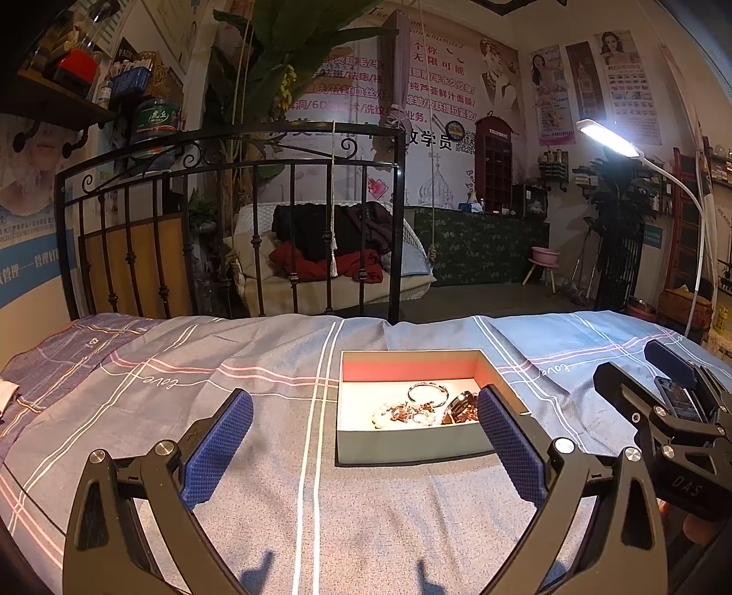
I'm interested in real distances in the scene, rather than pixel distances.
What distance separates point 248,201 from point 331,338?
70.00 inches

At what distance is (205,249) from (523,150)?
3790mm

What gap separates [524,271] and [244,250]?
280.9 cm

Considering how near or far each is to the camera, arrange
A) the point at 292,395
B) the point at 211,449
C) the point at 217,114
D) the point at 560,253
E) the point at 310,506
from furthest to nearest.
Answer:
the point at 560,253 → the point at 217,114 → the point at 292,395 → the point at 310,506 → the point at 211,449

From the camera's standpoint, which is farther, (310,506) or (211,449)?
(310,506)

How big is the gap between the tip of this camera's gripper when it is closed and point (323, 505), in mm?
145

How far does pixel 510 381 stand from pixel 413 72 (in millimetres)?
3265

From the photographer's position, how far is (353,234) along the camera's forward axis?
1611 mm

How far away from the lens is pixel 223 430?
0.261 ft

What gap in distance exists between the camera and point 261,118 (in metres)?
1.564

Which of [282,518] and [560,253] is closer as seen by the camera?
[282,518]

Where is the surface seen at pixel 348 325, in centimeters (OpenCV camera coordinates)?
(-3.2, 3.2, 53.0)

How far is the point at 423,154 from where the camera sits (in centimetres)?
257.5

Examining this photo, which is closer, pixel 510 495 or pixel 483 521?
pixel 483 521

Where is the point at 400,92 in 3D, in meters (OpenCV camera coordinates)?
(0.324, -1.983, 2.014)

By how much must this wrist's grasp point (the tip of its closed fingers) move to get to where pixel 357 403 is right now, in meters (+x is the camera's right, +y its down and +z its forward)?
(-0.010, 0.084, 0.208)

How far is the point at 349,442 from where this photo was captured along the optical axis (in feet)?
0.766

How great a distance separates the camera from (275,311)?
1316 millimetres

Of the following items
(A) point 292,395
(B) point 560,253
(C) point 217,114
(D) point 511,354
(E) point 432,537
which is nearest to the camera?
(E) point 432,537

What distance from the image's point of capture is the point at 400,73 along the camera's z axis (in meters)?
1.932

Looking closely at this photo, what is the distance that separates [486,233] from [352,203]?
1.453 meters

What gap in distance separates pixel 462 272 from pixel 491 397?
2685 mm

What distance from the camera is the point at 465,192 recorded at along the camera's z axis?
282.2 cm

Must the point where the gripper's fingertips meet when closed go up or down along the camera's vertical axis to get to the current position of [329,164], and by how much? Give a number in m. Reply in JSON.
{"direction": "up", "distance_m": 0.472}

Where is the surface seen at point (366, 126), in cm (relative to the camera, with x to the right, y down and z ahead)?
(0.3, -57.3, 75.2)

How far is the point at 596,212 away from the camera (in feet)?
6.784

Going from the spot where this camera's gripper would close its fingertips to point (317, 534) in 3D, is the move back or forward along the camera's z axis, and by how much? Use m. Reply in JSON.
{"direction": "forward", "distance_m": 0.030}
